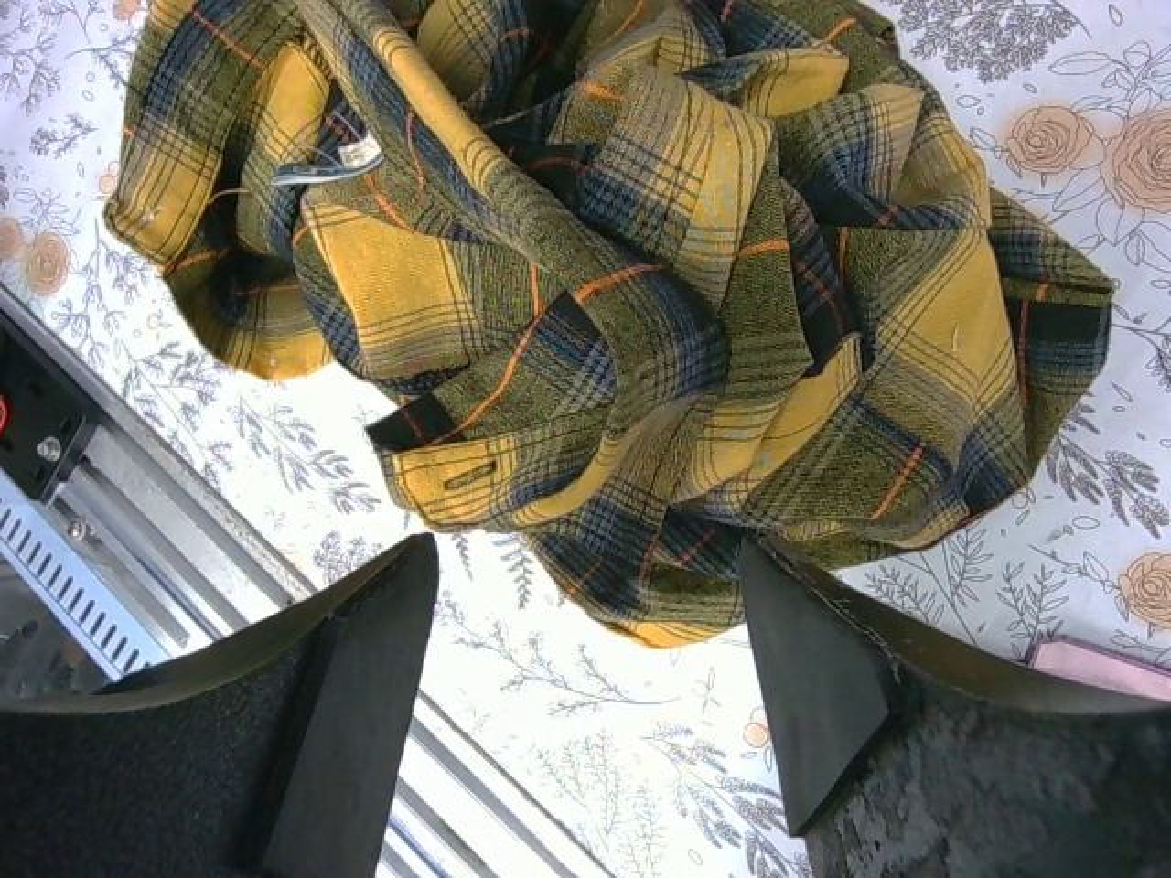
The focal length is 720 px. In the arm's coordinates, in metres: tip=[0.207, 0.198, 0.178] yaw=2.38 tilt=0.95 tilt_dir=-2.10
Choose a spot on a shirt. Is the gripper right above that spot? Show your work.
Shirt: at (685, 282)
Where the gripper would land: (664, 517)
Gap right in the picture: about 0.013 m
Gap up in the picture: about 0.062 m
Picture right, in the arm's axes = (cos(yaw), sin(yaw)) = (cos(2.38), sin(2.38)) = (-0.724, 0.690)
Picture up, in the arm's axes = (-sin(yaw), cos(yaw)) = (-0.690, -0.724)
Move = gap right * picture right + gap up * picture up = 0.013 * (-0.724, 0.690) + 0.062 * (-0.690, -0.724) = (-0.052, -0.036) m
Target = tip + move = (0.207, 0.198) + (-0.052, -0.036) = (0.155, 0.162) m
Distance to move = sqrt((-0.052)^2 + (-0.036)^2) = 0.063 m
Lined up (within 0.02 m)? 0.063 >= 0.02, so no
